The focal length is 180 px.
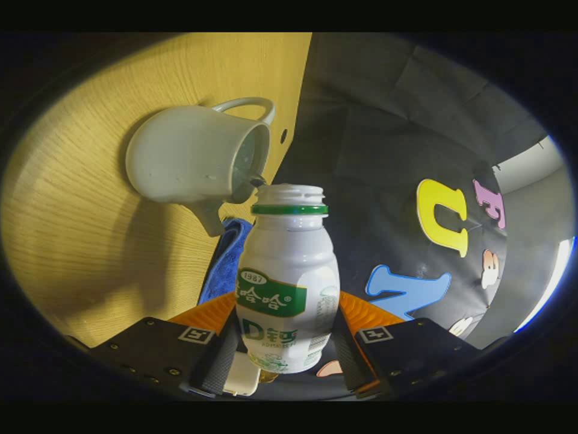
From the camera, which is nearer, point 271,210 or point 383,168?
point 271,210

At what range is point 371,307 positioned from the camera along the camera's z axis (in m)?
0.101

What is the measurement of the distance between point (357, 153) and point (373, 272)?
16.90 inches

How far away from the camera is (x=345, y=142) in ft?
1.746

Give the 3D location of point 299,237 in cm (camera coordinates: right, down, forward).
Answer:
(0.5, 1.1, 8.6)

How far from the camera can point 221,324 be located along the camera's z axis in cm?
8.0

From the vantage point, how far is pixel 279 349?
0.083 m

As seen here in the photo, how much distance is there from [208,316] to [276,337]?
4.4cm

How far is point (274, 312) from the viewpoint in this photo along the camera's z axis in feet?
0.264

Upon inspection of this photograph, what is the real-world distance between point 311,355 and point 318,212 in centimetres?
11.6

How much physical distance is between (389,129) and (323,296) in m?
0.663

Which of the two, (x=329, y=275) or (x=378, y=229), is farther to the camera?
(x=378, y=229)

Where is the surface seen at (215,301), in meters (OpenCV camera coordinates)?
(-0.051, 0.067, 0.108)

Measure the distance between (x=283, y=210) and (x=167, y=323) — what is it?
0.093 metres

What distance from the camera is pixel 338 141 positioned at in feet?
1.755

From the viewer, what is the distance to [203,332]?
0.206 feet

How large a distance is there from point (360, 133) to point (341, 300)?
1.948 feet

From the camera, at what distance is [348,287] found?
1.519 ft

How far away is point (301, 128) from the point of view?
21.08 inches

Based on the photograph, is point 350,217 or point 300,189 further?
point 350,217

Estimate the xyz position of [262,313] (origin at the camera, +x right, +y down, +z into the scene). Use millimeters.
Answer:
(-13, 57, 82)
